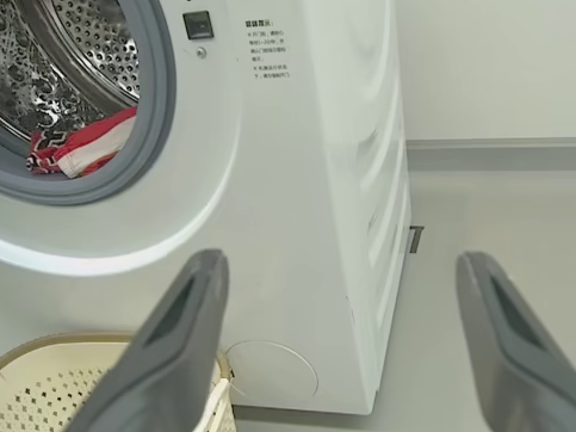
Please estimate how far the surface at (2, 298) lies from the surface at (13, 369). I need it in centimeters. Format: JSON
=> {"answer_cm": 7.1}
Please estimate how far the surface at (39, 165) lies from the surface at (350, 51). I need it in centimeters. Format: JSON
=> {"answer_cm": 29.4}
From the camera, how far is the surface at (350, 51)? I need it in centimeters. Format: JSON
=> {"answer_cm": 48.7}
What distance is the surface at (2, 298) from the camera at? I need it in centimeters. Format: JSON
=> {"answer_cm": 60.2}
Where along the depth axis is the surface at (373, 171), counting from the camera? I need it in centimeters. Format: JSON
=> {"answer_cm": 58.1}
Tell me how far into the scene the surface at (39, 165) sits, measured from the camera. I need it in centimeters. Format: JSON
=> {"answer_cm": 54.1}
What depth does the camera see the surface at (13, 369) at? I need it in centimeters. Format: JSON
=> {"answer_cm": 58.3}
